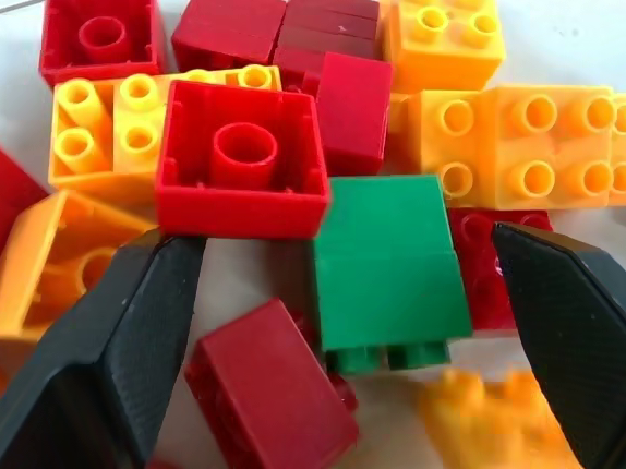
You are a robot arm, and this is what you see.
How wide is the green block where the fingers would close on it? 3.3 centimeters.
Tell me the distance from the viewpoint to the green block. 9.7 centimeters.
